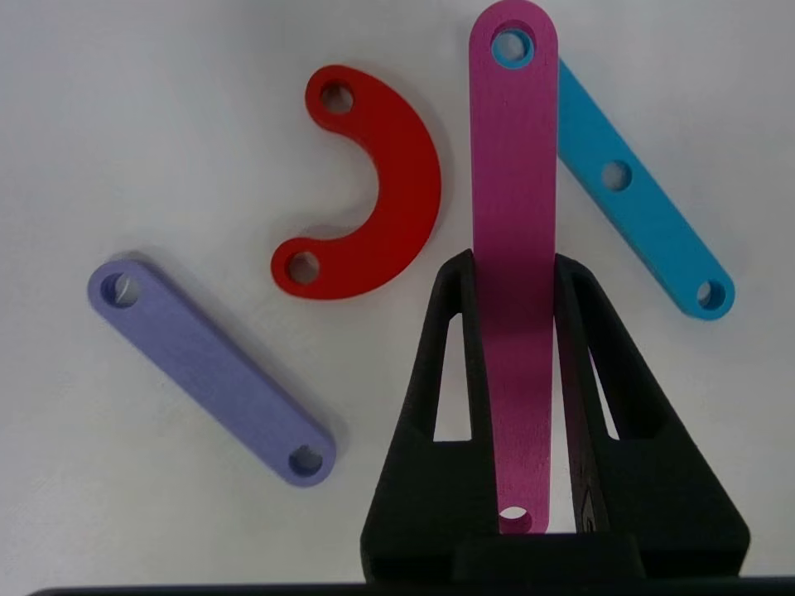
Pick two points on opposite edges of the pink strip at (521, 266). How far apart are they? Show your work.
Physical size ≈ 1.8 cm
Endpoints: (475, 266), (554, 266)
Size in the image = 554 − 475 = 79 px
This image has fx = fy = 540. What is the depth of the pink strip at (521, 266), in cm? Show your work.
Distance = focal length × physical size ÷ size in the image = 540 × 1.8 ÷ 79 = 12.3 cm
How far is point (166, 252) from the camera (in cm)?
15.8
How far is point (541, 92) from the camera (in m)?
0.113
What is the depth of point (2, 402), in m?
0.154
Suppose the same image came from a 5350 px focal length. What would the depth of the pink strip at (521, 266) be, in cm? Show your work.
Distance = focal length × physical size ÷ size in the image = 5350 × 1.8 ÷ 79 = 121.9 cm
